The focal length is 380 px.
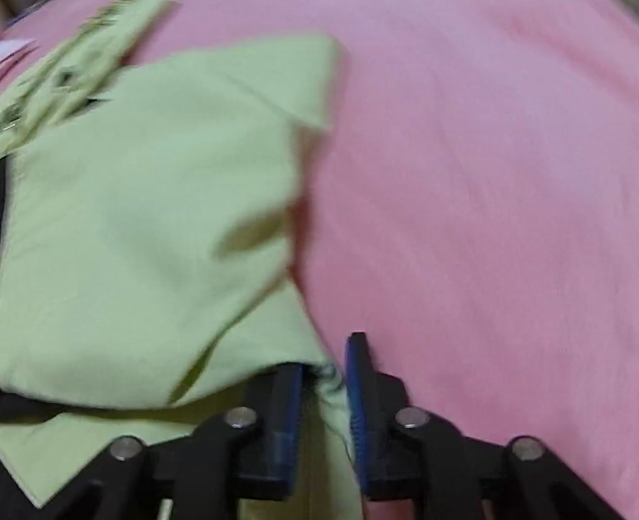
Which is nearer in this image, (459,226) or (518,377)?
(518,377)

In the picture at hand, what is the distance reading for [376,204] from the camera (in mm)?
144

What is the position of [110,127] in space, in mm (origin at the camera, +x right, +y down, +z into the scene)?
(-126, -78, 195)

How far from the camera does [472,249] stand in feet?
0.413

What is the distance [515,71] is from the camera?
0.164 m

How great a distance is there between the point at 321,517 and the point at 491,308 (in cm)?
8.4

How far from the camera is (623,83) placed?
0.151 metres

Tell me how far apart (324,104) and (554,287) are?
12.9cm

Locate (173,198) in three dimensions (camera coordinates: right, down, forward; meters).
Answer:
(-0.058, -0.024, 0.142)

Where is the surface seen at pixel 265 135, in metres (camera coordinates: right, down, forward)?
(-0.023, -0.051, 0.152)

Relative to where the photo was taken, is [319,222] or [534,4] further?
[534,4]

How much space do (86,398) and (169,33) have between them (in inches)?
12.48

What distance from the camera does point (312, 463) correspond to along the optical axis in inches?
4.02

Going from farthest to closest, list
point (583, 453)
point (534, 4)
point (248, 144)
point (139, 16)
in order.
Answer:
point (139, 16) → point (534, 4) → point (248, 144) → point (583, 453)

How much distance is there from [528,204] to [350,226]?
6.9 centimetres

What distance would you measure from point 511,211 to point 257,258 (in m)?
0.093

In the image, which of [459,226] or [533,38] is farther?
[533,38]

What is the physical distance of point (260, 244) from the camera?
0.130m

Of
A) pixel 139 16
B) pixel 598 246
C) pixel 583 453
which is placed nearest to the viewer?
pixel 583 453

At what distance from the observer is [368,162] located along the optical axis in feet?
0.507

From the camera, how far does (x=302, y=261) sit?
0.139 m

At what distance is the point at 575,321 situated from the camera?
0.104 metres

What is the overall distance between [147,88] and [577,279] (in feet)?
0.808
